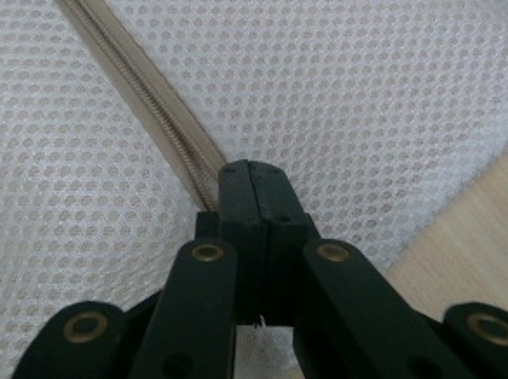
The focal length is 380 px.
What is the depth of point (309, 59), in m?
0.128
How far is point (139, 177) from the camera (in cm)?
10.0
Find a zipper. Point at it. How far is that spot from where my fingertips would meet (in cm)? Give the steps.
Where the fingertips would meet: pixel (245, 193), depth ≈ 11.2 cm
Zipper: pixel (136, 85), depth ≈ 12.3 cm
Forward = object depth - fingertip depth = 12.3 - 11.2 = 1.1 cm
Right of the fingertips ≈ -3.5 cm
Down from the fingertips ≈ -3.5 cm
Distance = sqrt(forward^2 + right^2 + down^2) = sqrt(1.1^2 + (-3.5)^2 + (-3.5)^2) = 5.1 cm
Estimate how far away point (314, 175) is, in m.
0.110
